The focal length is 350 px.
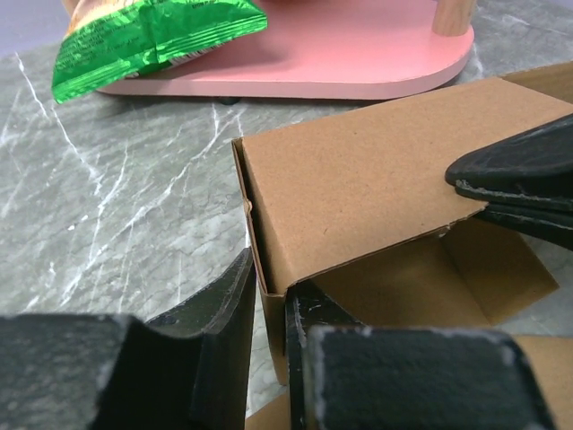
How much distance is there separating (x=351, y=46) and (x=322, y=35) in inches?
1.36

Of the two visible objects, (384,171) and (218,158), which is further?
(218,158)

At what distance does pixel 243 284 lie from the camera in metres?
0.105

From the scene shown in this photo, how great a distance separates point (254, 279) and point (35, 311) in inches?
6.46

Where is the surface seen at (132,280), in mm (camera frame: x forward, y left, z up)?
(213, 94, -40)

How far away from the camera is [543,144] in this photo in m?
0.087

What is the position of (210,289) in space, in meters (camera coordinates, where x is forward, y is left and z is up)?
(0.100, 0.022, -0.021)

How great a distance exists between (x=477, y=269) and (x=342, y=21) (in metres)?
0.274

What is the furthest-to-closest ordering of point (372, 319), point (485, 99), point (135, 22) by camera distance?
point (135, 22)
point (372, 319)
point (485, 99)

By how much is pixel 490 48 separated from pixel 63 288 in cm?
41.7

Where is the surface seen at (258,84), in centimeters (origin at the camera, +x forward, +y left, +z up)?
(29.2, 2.3, 10.8)

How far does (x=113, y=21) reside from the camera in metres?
0.265

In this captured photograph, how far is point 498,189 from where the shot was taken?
0.302 ft

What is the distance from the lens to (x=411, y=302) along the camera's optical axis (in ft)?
0.610

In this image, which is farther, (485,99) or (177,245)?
(177,245)

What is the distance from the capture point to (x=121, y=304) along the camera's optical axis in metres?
0.203

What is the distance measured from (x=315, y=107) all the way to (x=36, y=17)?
39.1 cm

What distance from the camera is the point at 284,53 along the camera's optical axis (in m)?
0.313

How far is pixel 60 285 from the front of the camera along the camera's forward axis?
0.215m

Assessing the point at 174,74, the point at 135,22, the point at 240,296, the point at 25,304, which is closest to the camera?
the point at 240,296

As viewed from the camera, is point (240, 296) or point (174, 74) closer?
point (240, 296)

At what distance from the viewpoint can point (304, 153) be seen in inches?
4.89

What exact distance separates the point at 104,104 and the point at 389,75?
26.8cm
